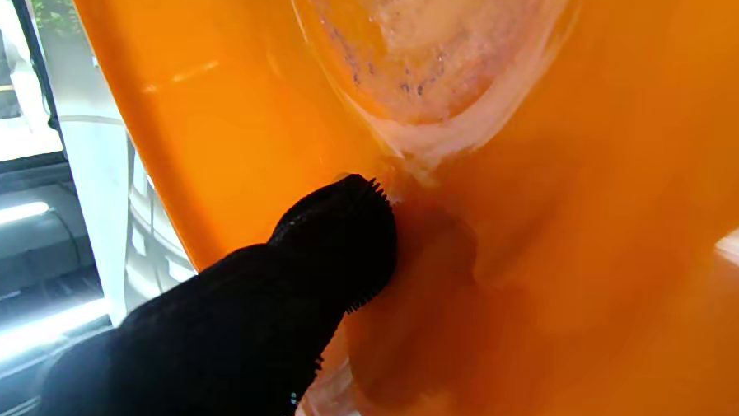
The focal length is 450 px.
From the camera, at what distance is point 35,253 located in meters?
3.371

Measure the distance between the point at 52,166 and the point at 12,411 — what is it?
1672 mm

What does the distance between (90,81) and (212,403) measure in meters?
0.928

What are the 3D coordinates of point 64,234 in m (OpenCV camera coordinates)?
(-2.224, 0.205, 3.513)

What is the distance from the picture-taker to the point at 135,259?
85.1cm

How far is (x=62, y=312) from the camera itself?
3.200 m

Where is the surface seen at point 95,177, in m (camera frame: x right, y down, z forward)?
(-0.513, -0.054, 0.909)

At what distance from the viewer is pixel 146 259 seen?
0.804 meters

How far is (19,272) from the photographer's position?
10.763ft

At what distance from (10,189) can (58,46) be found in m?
3.098

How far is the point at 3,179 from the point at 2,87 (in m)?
0.613

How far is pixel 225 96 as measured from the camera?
148 mm

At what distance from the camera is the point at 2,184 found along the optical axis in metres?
3.316

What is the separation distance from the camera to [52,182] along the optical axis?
11.491ft

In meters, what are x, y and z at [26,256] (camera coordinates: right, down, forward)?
(-2.372, 0.349, 3.335)

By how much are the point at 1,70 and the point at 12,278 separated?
4.467 feet

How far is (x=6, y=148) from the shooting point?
3245 millimetres

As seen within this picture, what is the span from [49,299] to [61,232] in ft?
1.650
